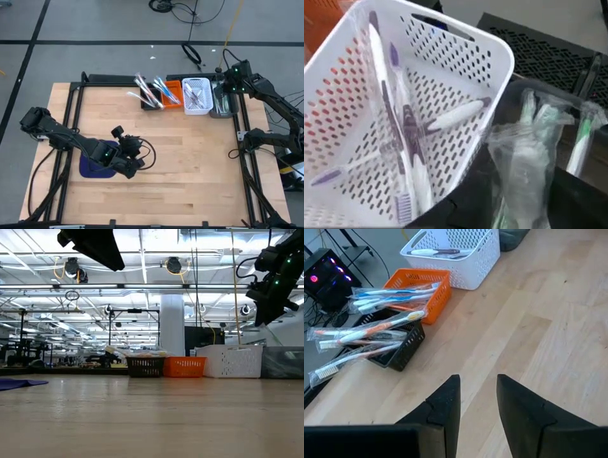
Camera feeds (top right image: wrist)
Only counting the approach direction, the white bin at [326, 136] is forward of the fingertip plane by 13.0 centimetres.
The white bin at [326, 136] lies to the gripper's left.
